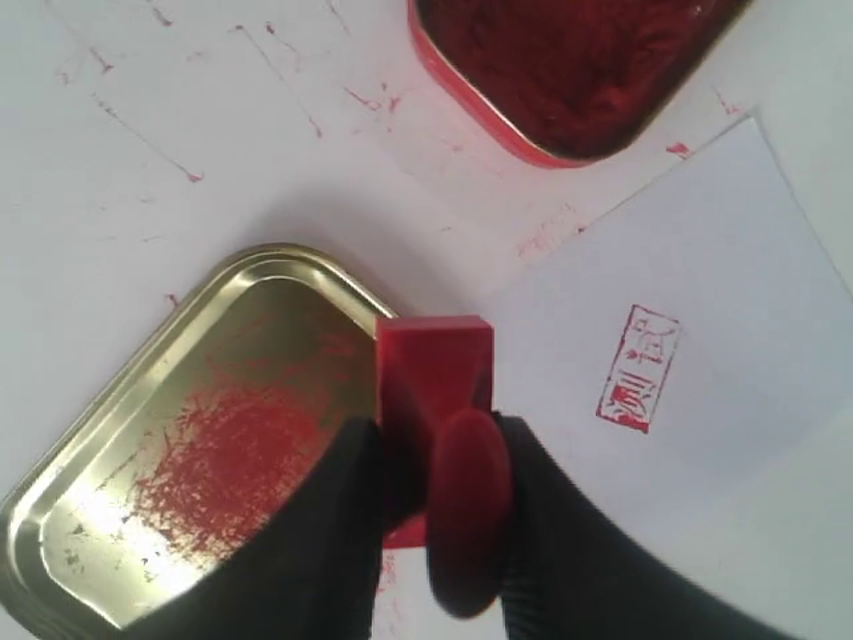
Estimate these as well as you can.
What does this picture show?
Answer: It shows a gripper holding a red stamp-like object above a white surface, with an open red ink tin, its gold-coloured lid and a stamped piece of paper around it.
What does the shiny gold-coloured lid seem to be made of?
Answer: It seems to be made of metal.
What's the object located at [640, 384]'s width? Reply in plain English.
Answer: Probably around 1.9 centimetres.
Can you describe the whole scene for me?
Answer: A dark gripper is holding a red stamp-like object over a white surface marked with red smudges and streaks. A shiny gold-coloured lid smeared with red lies at the lower left, and a tin filled with dark red material is at the top. On the right is a piece of white paper with a red rectangular seal mark printed on it.
